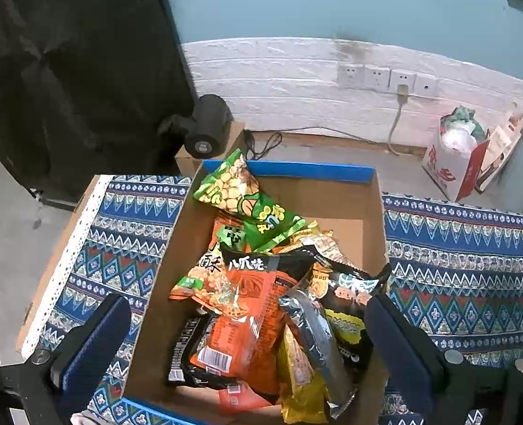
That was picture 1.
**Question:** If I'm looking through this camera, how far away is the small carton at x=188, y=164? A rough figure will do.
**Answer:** around 931 millimetres

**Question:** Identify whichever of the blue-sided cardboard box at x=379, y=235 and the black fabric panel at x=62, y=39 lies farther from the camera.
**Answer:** the black fabric panel

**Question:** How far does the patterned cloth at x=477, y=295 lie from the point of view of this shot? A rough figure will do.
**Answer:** around 325 millimetres

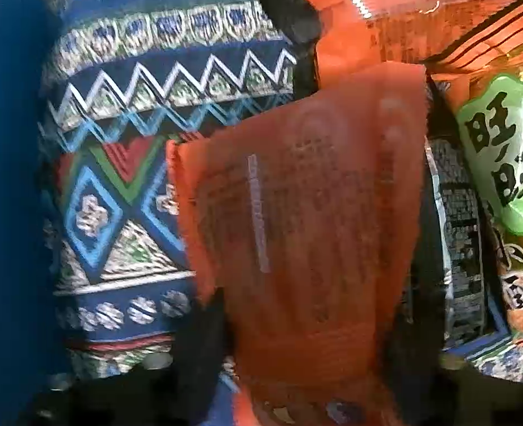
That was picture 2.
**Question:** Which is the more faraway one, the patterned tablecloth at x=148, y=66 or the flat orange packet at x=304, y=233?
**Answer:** the patterned tablecloth

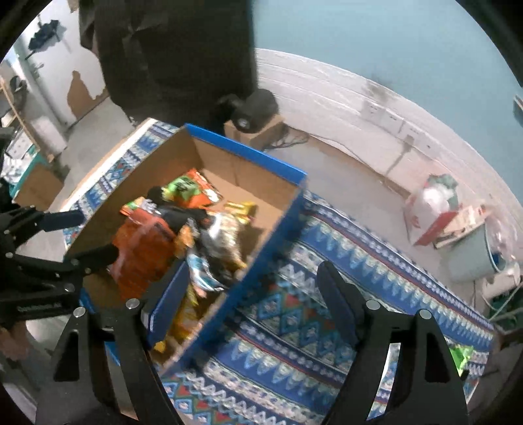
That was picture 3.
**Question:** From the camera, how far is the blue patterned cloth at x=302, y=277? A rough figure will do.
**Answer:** around 265 millimetres

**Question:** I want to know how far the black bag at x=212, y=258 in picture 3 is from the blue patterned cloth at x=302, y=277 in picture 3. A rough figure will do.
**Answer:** around 142 millimetres

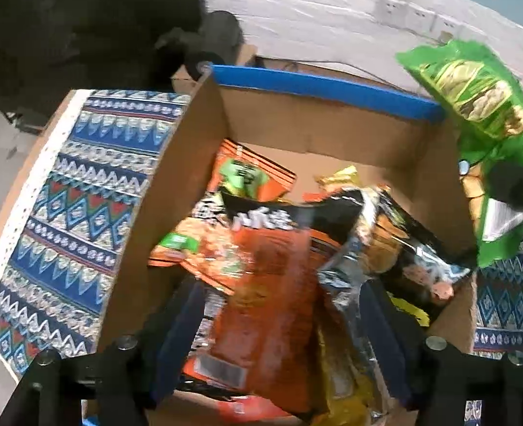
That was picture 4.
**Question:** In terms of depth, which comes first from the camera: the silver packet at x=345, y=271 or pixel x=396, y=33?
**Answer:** the silver packet at x=345, y=271

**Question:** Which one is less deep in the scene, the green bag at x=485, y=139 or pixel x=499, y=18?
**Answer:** the green bag at x=485, y=139

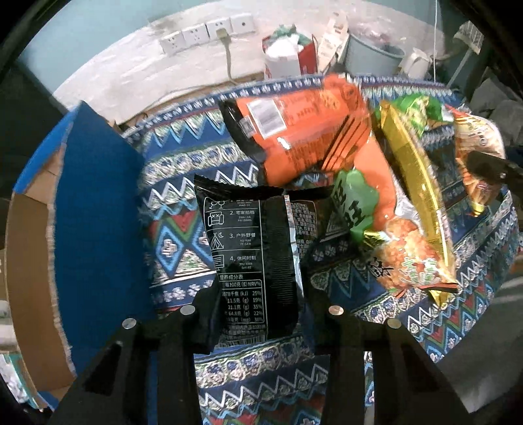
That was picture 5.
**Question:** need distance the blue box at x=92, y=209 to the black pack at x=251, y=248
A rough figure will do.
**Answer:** around 129 millimetres

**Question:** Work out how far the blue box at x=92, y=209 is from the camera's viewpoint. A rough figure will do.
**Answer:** around 115 millimetres

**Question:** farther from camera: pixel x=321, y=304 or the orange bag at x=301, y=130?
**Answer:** the orange bag at x=301, y=130

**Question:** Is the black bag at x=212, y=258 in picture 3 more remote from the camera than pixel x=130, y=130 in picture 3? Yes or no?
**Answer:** no

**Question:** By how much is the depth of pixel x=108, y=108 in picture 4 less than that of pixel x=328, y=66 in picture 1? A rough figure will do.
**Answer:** 420 millimetres

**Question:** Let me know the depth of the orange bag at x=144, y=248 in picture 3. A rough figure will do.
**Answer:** around 200 millimetres

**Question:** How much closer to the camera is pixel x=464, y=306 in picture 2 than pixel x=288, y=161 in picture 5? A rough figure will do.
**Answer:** 45 millimetres

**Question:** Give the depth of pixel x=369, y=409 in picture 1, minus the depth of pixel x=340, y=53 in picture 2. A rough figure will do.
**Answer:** 90 millimetres

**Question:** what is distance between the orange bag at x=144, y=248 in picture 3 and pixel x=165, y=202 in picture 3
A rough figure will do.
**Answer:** around 64 millimetres

